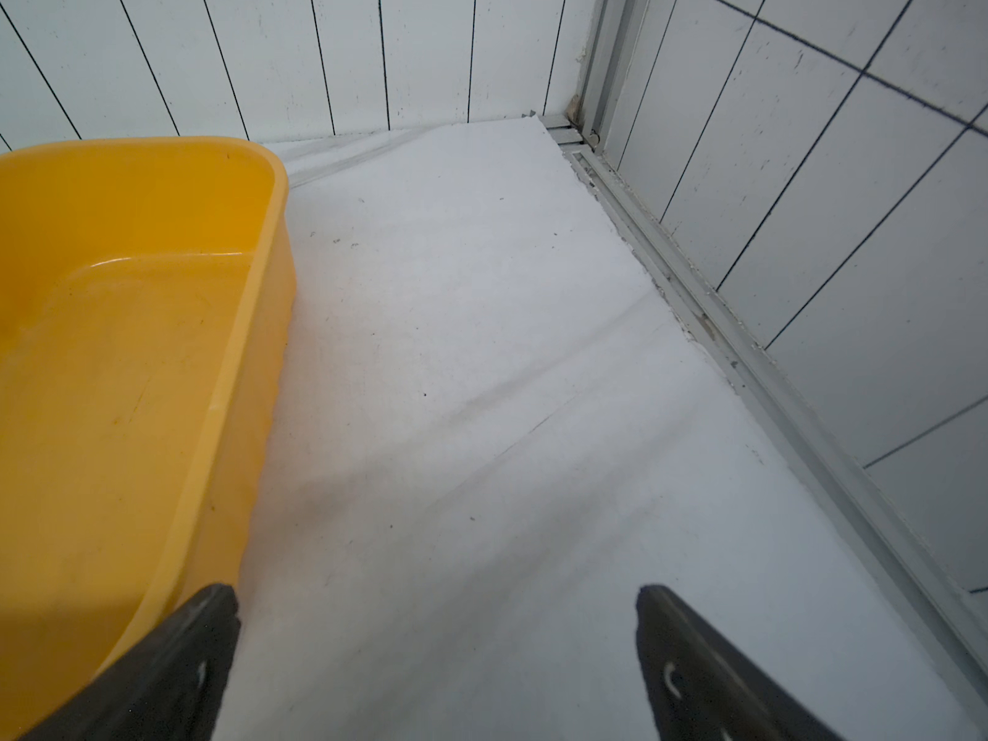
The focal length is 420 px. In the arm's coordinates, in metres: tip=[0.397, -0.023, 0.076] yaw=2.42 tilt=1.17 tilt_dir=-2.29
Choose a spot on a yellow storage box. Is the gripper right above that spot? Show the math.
Yellow storage box: at (51, 385)
Where the gripper would land: (437, 655)
Gap right in the picture ≈ -0.188 m
Gap up in the picture ≈ 0.100 m
Picture right, in the arm's axes = (cos(yaw), sin(yaw)) = (cos(2.42), sin(2.42)) = (-0.751, 0.661)
Picture up, in the arm's axes = (-sin(yaw), cos(yaw)) = (-0.661, -0.751)
Move = gap right × picture right + gap up × picture up = -0.188 × (-0.751, 0.661) + 0.100 × (-0.661, -0.751) = (0.075, -0.199) m
Goal = tip + move = (0.397, -0.023) + (0.075, -0.199) = (0.472, -0.222) m
Distance to move = √(0.075² + (-0.199)²) = 0.213 m
Lined up (within 0.02 m)? 0.213 ≥ 0.02, so no
